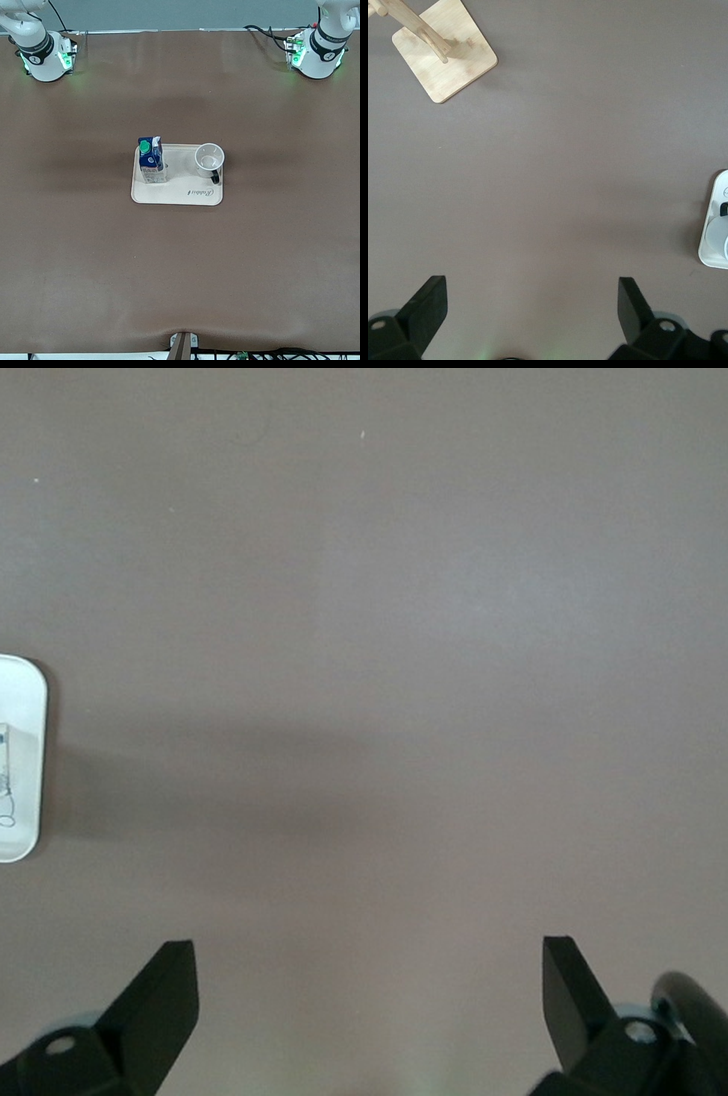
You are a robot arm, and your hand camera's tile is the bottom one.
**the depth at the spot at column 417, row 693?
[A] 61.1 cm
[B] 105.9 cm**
A

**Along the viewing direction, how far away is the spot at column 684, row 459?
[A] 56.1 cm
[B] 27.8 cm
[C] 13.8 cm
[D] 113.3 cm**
A

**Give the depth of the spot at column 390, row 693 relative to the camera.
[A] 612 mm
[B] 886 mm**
A

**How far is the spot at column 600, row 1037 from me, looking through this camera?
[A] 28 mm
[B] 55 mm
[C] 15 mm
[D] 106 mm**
D

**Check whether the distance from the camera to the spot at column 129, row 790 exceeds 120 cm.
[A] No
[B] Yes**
A

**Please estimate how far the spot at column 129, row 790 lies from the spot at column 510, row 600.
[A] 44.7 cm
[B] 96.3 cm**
A

